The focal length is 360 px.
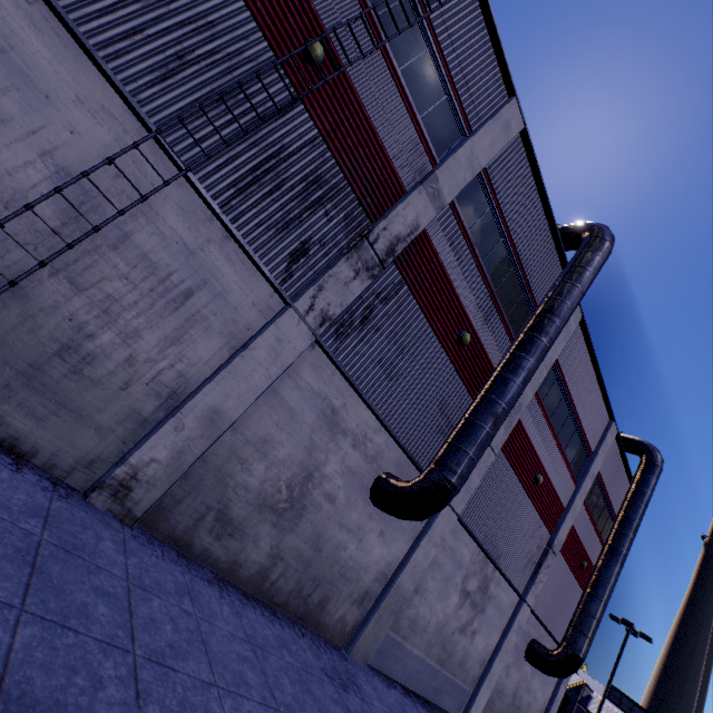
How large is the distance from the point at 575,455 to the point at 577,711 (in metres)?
55.5

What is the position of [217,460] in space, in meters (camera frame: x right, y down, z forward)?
(-2.80, 2.11, 7.21)

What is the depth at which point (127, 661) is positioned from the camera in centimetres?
367

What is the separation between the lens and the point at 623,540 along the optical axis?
55.6 feet

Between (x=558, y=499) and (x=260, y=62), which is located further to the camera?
(x=558, y=499)

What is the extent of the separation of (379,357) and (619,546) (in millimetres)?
16673

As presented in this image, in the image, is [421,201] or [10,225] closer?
[10,225]

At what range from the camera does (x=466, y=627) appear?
13062mm

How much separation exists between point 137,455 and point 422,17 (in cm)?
1146

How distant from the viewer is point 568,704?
152ft

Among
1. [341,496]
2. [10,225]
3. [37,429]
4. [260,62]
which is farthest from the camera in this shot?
[341,496]

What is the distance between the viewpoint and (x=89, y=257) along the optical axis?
5688 millimetres

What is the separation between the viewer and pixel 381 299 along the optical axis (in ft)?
30.0

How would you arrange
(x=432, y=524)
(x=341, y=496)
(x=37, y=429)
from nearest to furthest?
(x=37, y=429)
(x=341, y=496)
(x=432, y=524)

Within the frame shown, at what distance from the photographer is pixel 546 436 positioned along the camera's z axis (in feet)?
49.1

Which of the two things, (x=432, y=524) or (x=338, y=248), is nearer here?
(x=338, y=248)

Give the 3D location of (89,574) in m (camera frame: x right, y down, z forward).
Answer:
(-3.26, 2.66, 4.36)

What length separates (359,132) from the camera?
824 centimetres

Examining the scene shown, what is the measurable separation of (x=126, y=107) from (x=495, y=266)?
1042 centimetres

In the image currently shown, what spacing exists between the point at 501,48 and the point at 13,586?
15.1 meters

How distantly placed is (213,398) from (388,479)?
5.11 m

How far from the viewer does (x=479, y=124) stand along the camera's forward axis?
10.5 metres

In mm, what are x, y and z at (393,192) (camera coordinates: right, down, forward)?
(942, -4148, 9000)
